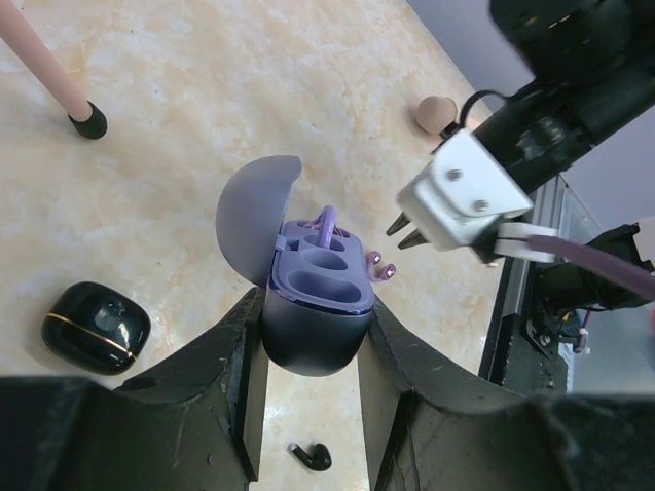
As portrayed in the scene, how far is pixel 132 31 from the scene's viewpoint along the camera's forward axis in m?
0.344

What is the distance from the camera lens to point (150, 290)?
28.5 centimetres

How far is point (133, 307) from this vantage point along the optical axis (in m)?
0.254

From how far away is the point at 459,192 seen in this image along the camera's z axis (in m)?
0.218

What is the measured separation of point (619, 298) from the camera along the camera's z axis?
0.532 metres

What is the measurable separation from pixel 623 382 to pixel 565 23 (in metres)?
0.664

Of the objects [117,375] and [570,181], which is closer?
[117,375]

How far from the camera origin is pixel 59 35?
30.4 centimetres

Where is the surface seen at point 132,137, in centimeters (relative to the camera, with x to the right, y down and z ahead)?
(-14.1, -7.8, 31.4)

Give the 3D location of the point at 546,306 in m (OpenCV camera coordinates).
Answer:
(0.288, 0.080, 0.592)

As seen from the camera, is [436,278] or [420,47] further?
[420,47]

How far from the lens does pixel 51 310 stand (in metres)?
0.230

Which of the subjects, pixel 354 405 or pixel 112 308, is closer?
pixel 112 308

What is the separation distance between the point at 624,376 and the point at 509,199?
64.6 centimetres

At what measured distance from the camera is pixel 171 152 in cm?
33.0

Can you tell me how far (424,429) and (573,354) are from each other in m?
0.656

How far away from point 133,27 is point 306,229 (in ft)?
1.006

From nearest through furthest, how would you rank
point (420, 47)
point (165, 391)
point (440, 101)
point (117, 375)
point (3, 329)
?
point (165, 391), point (3, 329), point (117, 375), point (440, 101), point (420, 47)

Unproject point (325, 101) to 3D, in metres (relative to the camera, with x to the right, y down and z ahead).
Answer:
(-0.003, -0.153, 0.471)

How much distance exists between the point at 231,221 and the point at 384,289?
316 millimetres

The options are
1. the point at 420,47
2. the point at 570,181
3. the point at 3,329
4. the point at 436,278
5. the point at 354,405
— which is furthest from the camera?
the point at 570,181

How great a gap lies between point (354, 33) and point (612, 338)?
61.8 cm

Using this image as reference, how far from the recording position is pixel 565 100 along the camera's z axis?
0.255 metres
